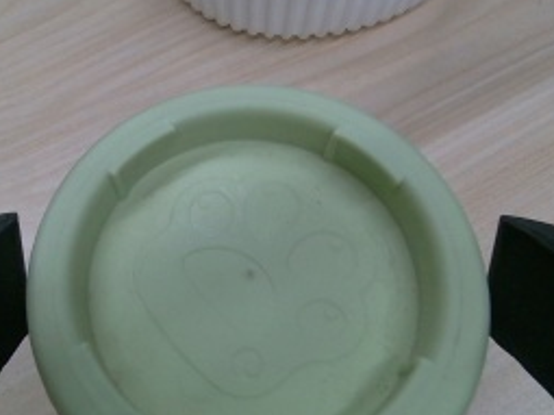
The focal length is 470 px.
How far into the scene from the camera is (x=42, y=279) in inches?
3.12

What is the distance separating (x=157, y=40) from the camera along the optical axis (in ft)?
0.67

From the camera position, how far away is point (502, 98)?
0.20 meters

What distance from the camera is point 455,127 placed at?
0.20 meters

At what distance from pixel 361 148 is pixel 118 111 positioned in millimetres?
121

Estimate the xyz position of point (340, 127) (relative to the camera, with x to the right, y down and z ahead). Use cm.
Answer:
(1.2, -1.6, 9.9)

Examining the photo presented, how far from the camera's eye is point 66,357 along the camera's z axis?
7.5 centimetres

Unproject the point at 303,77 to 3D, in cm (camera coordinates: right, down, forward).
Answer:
(1.0, -5.4, 20.0)

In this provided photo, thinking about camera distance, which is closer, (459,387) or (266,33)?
(459,387)

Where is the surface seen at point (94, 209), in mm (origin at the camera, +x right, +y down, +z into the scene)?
(-36, 0, 89)

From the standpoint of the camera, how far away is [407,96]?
20.0 centimetres

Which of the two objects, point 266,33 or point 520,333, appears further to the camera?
point 266,33

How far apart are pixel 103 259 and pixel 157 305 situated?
0.01 metres

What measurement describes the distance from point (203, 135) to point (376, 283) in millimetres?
46

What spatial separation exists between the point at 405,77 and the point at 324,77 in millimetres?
33

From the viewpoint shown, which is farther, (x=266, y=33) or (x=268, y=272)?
(x=266, y=33)

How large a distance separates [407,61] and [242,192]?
0.14 meters

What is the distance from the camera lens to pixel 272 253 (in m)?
0.09

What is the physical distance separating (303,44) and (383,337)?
15.3 centimetres

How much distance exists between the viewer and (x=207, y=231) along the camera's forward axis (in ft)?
0.31

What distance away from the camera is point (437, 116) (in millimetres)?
197
